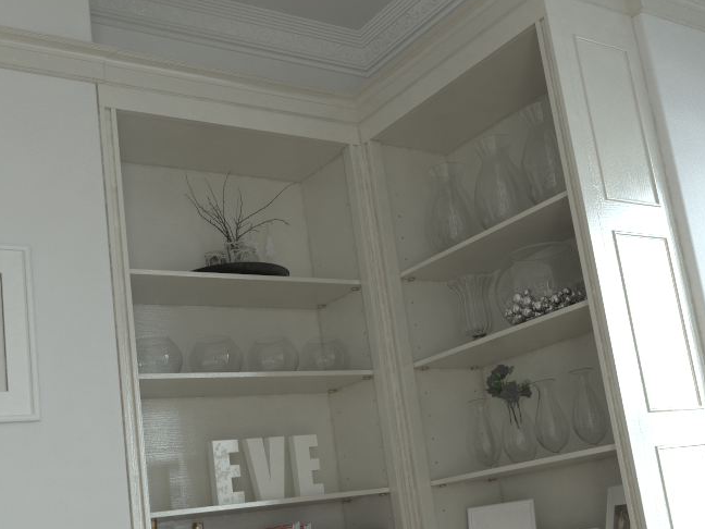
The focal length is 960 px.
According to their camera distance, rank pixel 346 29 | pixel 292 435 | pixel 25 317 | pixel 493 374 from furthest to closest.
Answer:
pixel 346 29 > pixel 292 435 > pixel 493 374 > pixel 25 317

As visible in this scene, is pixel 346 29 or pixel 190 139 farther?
pixel 346 29

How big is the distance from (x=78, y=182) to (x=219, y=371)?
28.5 inches

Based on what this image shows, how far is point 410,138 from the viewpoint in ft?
11.7

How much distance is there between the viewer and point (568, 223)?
10.0 ft

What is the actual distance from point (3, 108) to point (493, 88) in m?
1.54

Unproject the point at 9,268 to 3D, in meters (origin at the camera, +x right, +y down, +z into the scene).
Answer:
(-0.95, 0.01, 2.69)

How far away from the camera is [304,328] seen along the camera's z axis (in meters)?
3.65

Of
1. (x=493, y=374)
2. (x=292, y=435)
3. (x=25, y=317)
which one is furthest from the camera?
(x=292, y=435)

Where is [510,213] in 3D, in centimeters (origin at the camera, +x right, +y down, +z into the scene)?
(52, -17, 317)

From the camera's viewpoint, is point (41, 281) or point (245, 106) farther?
point (245, 106)

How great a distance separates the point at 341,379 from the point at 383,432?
24 cm

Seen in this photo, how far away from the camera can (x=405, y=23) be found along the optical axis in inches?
158

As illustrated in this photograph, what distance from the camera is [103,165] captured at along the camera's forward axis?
2964 millimetres

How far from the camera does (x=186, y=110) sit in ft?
10.5

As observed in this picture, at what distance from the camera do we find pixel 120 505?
267cm

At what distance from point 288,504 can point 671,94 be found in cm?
178

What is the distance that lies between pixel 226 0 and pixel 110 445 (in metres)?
1.92

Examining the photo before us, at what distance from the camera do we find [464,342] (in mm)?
3520

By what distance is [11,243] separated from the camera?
273cm

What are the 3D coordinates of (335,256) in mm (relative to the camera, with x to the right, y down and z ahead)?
(-62, -29, 3620)

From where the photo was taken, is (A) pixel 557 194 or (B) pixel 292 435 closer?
(A) pixel 557 194

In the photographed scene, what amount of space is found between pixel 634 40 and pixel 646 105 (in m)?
0.22
